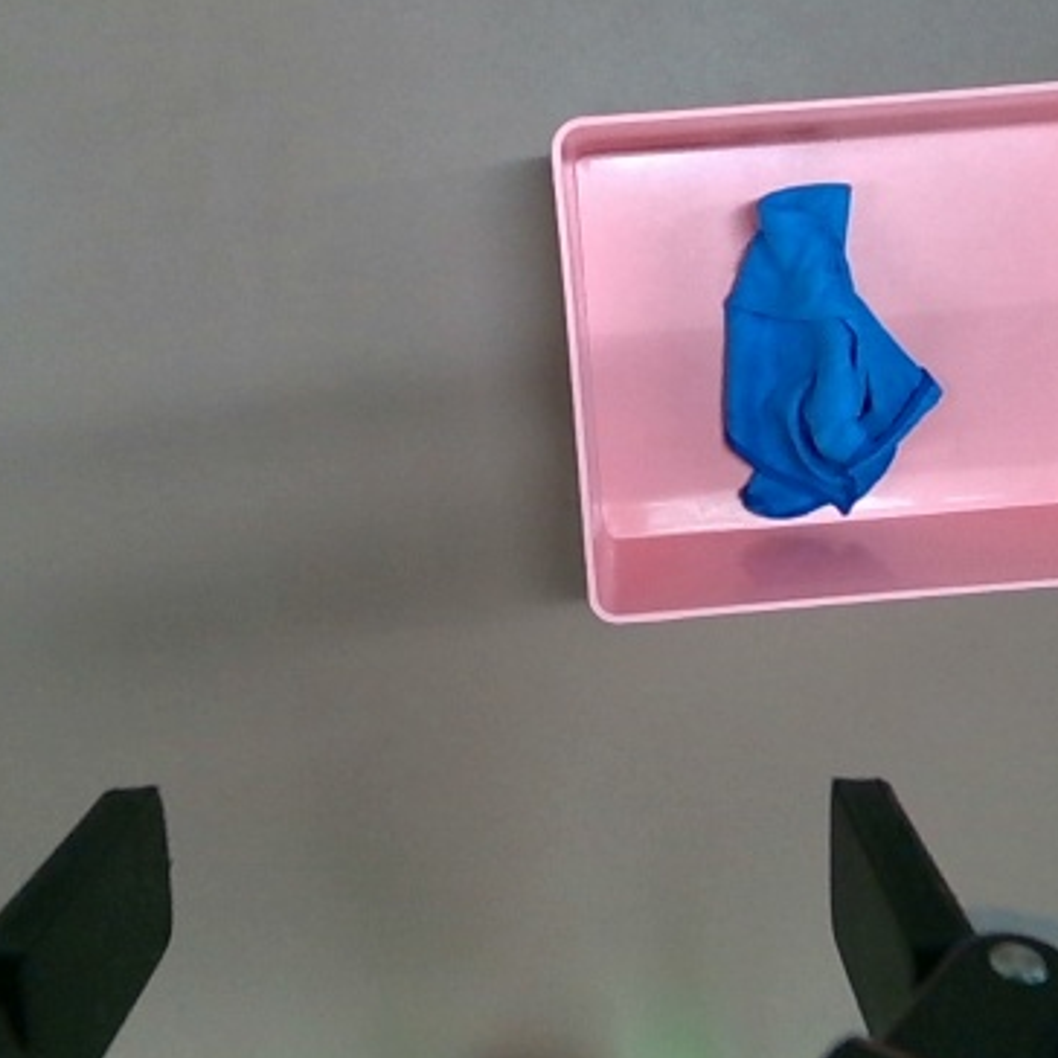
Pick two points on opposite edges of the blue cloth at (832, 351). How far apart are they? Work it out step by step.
Real size: about 17.4 cm
Edge pixels: (832, 184), (832, 507)
Apparent size = 507 - 184 = 323 px
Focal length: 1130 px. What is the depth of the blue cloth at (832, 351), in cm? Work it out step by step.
Distance from the camera = focal length * real size / apparent size = 1130 * 17.4 / 323 = 60.9 cm
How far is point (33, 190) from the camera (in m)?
0.61
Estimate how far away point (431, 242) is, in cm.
61.3
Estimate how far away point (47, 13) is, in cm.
58.9
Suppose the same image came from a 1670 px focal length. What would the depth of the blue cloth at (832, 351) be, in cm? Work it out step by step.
Distance from the camera = focal length * real size / apparent size = 1670 * 17.4 / 323 = 90.0 cm
